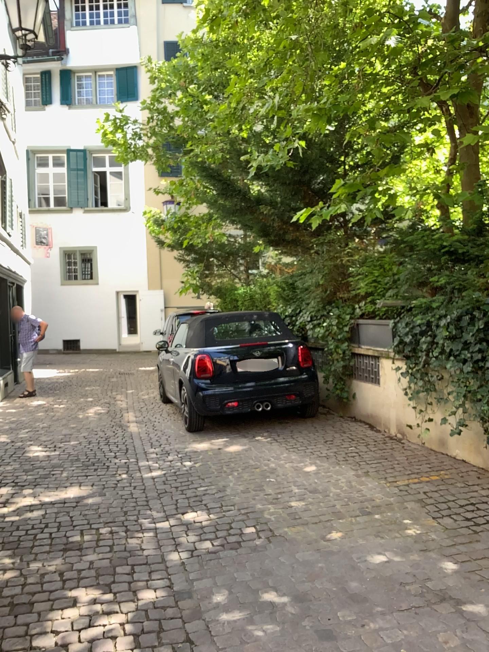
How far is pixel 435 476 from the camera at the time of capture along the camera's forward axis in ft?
14.3

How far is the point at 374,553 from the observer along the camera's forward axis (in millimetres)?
3088

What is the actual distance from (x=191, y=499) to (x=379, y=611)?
1.90m

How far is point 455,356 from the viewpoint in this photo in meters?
4.54

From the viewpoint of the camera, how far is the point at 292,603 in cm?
260

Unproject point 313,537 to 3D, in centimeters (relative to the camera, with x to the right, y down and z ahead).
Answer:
(42, 131, 334)

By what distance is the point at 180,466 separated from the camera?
195 inches

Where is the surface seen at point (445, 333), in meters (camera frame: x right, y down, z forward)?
(1.68, 0.08, 4.57)

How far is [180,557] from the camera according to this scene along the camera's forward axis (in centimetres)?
314

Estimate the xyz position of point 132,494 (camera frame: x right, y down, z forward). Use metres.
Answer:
(-0.89, 1.33, 4.26)

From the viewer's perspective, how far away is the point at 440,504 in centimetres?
378

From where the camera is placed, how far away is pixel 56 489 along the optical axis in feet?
14.5

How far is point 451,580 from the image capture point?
273 cm

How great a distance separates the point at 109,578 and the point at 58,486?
1.77m
